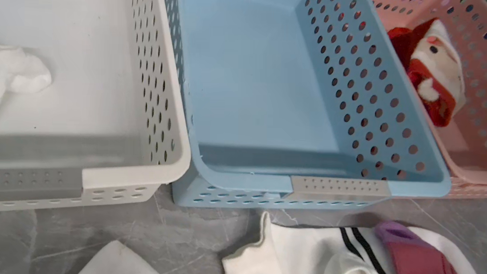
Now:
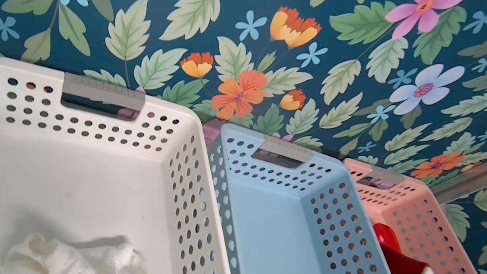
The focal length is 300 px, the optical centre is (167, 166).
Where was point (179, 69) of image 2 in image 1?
out of view
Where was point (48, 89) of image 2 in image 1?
out of view
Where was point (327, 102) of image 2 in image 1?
out of view
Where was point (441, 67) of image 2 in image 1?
out of view
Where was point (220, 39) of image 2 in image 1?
out of view
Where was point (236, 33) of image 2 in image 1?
out of view
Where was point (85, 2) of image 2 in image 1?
out of view
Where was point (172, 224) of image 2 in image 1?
[129, 17]
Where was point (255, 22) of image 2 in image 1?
out of view
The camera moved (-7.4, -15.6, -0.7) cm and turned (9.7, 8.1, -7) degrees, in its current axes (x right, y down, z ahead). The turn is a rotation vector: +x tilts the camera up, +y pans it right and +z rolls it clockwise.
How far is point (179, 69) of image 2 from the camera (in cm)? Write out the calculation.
Match in image 1: out of view, so can't triangulate
Depth by eye ≈ 36.3 cm
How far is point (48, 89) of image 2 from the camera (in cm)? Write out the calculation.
Match in image 1: out of view, so can't triangulate
Depth by eye ≈ 27.9 cm
